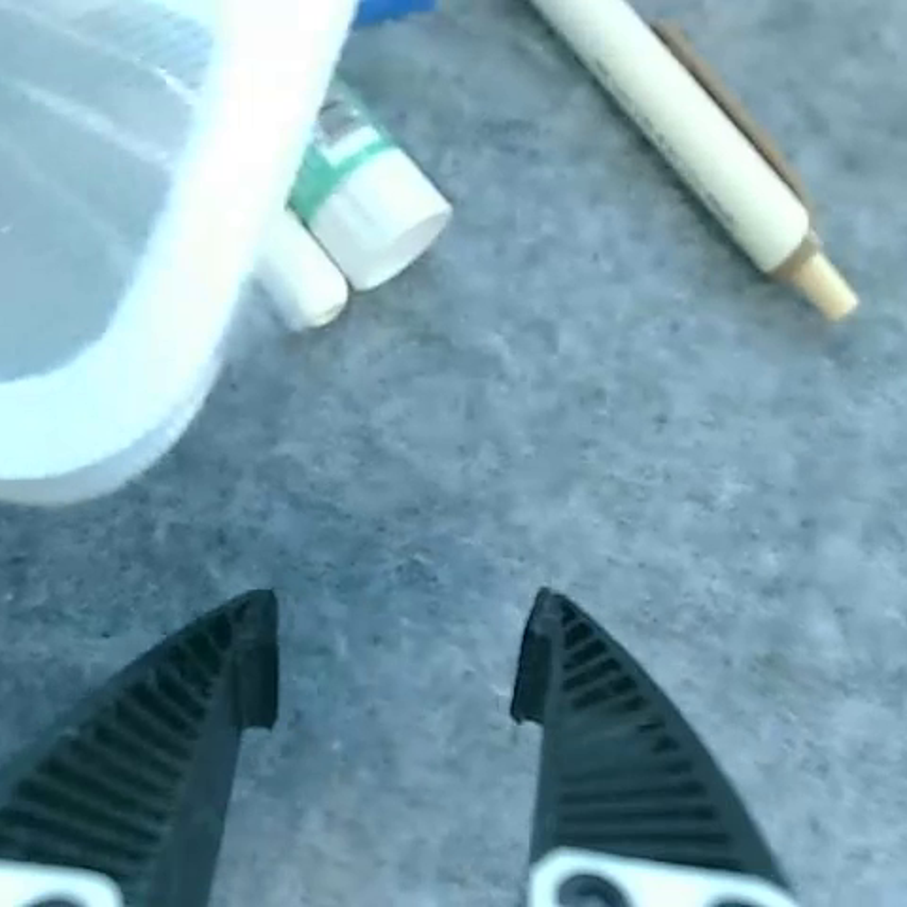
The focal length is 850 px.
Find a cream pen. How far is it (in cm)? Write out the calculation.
Pixel: (694, 144)
Edges: (673, 171), (744, 111)
Span in pixels = √((744 − 673)² + (171 − 111)²) = 93 px
Physical span ≈ 1.5 cm
Depth = focal length × physical span / span in pixels = 850 × 1.5 / 93 = 13.7 cm
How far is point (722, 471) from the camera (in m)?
0.141
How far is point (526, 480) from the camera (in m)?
0.139
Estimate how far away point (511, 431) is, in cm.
14.0
